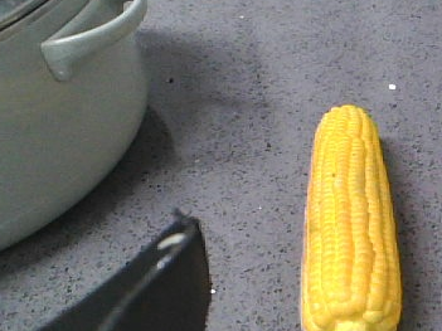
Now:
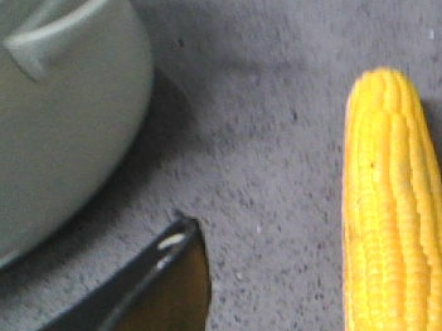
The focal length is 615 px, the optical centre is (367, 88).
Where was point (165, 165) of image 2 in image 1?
[149, 179]
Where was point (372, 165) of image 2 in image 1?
[333, 175]
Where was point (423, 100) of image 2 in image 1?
[380, 137]
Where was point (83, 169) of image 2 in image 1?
[80, 170]
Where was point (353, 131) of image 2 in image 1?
[319, 152]
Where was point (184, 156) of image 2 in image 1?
[167, 173]
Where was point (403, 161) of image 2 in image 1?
[359, 175]
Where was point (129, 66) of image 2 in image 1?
[129, 87]
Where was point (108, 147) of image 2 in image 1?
[103, 155]
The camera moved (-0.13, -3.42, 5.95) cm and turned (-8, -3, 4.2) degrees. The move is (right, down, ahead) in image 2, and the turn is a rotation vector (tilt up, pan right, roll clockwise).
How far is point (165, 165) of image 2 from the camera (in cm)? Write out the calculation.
In image 1: (149, 179)
Lens distortion: small
Corrected for the turn = (149, 179) rotated by (8, 3, -4.2) degrees = (191, 106)
Shift in y = 106 - 165 = -59 px
Pixels from centre = 106 - 88 = 18 px
Depth = (focal length × move down - pixels from centre × move ahead) / shift = (615 × (-3.42) - 18 × 5.95) / (-59) = (-2103.3 - 107.1) / (-59) = -2210.4 / (-59) = 37.5 cm
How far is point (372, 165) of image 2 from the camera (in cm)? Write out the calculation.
In image 1: (333, 175)
Lens distortion: small
Corrected for the turn = (333, 175) rotated by (8, 3, -4.2) degrees = (369, 90)
Shift in y = 90 - 165 = -75 px
Pixels from centre = 90 - 88 = 2 px
Depth = (focal length × move down - pixels from centre × move ahead) / shift = (615 × (-3.42) - 2 × 5.95) / (-75) = (-2103.3 - 11.9) / (-75) = -2115.2 / (-75) = 28.2 cm
